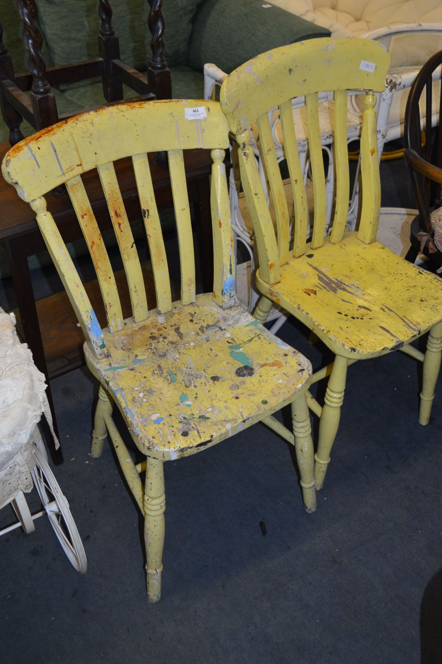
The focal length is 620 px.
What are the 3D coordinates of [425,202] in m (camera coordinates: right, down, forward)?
(0.54, -0.34, 1.63)

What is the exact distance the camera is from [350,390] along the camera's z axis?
6.33ft

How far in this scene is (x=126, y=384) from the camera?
4.21ft

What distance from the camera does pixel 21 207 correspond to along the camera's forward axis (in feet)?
4.46

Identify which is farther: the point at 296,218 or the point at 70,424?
the point at 70,424

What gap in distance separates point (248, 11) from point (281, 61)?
1453 mm

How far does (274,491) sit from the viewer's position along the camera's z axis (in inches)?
65.2

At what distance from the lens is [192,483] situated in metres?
1.68

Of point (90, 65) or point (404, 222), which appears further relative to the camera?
point (404, 222)

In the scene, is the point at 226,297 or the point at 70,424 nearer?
the point at 226,297

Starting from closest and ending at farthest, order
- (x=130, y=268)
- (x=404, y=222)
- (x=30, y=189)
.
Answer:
(x=30, y=189)
(x=130, y=268)
(x=404, y=222)

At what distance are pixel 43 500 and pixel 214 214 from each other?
0.76 m

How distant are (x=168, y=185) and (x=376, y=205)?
0.53m

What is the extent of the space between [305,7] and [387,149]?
0.79m

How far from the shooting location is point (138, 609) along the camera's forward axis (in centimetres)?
142

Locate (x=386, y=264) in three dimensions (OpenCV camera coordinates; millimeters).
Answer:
(420, -172, 1579)

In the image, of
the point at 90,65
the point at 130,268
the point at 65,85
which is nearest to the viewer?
the point at 130,268

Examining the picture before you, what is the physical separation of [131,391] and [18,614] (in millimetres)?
600

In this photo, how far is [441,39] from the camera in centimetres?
233

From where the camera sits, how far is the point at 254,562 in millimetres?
1508

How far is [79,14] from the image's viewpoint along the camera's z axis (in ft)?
8.00

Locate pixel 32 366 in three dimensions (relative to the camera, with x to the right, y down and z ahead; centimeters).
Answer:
(-30, 5, 100)

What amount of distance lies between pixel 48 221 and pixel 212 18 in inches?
74.5
